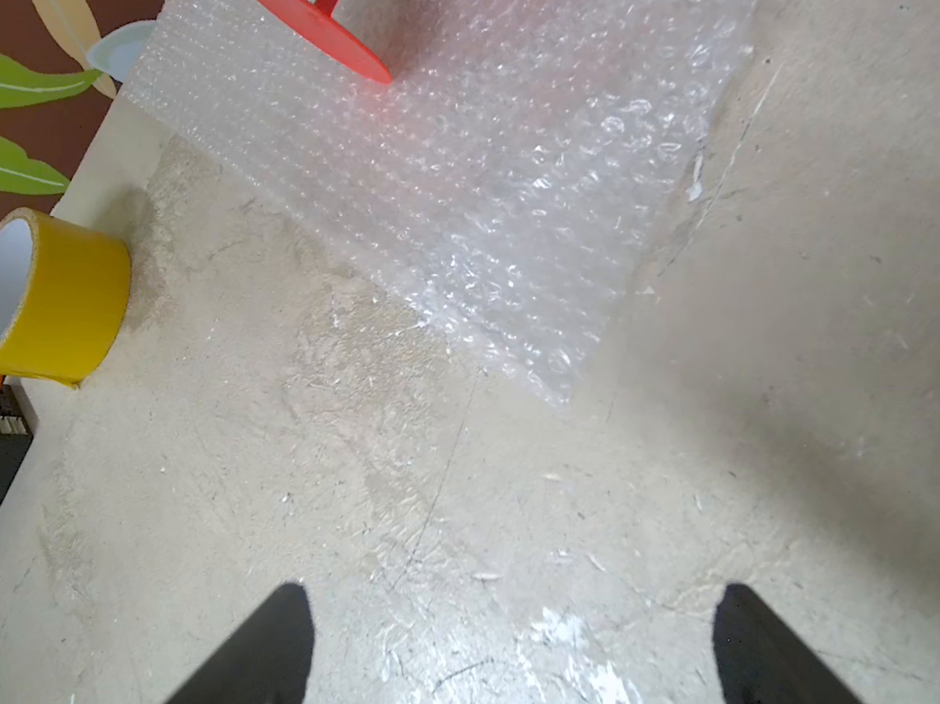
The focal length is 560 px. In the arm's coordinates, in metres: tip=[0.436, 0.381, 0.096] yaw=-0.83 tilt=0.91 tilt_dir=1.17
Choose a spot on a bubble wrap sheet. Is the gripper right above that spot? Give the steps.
Bubble wrap sheet: pixel (552, 2)
Spot straight below the gripper: (638, 576)
Offset right in the picture ≈ -0.019 m
Offset up in the picture ≈ 0.200 m
Picture right, in the arm's axes = (cos(yaw), sin(yaw)) = (cos(-0.83), sin(-0.83)) = (0.675, -0.738)
Picture up, in the arm's axes = (-sin(yaw), cos(yaw)) = (0.738, 0.675)
Move = offset right × picture right + offset up × picture up = -0.019 × (0.675, -0.738) + 0.200 × (0.738, 0.675) = (0.135, 0.149) m
New position = tip + move = (0.436, 0.381) + (0.135, 0.149) = (0.571, 0.530) m
Distance to move = √(0.135² + 0.149²) = 0.201 m
Lined up (within 0.02 m)? 0.201 ≥ 0.02, so no
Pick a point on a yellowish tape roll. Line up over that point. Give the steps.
Yellowish tape roll: pixel (48, 284)
Spot straight below the gripper: (638, 576)
Offset right in the picture ≈ -0.306 m
Offset up in the picture ≈ 0.122 m
Picture right, in the arm's axes = (cos(yaw), sin(yaw)) = (cos(-0.83), sin(-0.83)) = (0.675, -0.738)
Picture up, in the arm's axes = (-sin(yaw), cos(yaw)) = (0.738, 0.675)
Move = offset right × picture right + offset up × picture up = -0.306 × (0.675, -0.738) + 0.122 × (0.738, 0.675) = (-0.117, 0.308) m
New position = tip + move = (0.436, 0.381) + (-0.117, 0.308) = (0.319, 0.689) m
Distance to move = √((-0.117)² + 0.308²) = 0.329 m
Lined up already (within 0.02 m)? 0.329 ≥ 0.02, so no
